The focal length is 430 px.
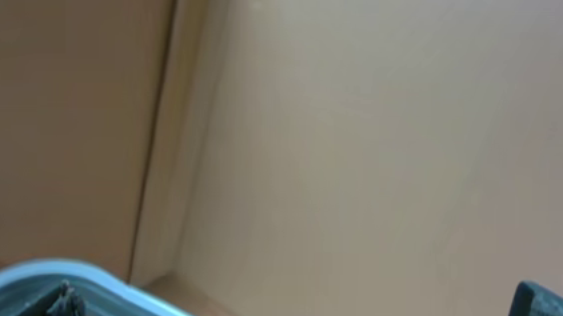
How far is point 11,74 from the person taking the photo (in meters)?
0.489

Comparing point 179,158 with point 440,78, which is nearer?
point 440,78

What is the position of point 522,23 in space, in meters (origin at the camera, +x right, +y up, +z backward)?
(0.277, 0.155, -0.484)

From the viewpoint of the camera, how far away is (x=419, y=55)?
555mm

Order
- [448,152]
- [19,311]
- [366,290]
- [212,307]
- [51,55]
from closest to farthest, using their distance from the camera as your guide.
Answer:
1. [19,311]
2. [51,55]
3. [448,152]
4. [366,290]
5. [212,307]

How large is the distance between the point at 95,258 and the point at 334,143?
424 mm

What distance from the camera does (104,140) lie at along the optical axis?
62.9 cm

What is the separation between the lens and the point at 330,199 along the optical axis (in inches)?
26.53

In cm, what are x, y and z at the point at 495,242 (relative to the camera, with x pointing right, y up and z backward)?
(27.8, -10.9, -55.3)

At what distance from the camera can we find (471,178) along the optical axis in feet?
1.811

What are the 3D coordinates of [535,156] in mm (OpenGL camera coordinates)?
(304, 2, -506)

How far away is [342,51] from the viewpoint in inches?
24.07

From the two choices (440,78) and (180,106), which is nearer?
(440,78)

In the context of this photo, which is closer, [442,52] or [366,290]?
[442,52]

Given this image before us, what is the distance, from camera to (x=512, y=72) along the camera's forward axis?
0.500 metres

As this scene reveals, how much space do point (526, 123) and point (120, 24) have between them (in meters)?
0.528

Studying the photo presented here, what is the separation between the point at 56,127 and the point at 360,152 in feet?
1.348

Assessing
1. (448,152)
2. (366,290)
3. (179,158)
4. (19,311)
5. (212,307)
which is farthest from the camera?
(212,307)

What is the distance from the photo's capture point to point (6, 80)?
0.486 m

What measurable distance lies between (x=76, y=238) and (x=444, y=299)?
1.796 feet

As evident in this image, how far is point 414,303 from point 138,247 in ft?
1.564

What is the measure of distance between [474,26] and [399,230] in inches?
11.52

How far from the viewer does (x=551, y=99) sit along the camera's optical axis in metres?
0.484
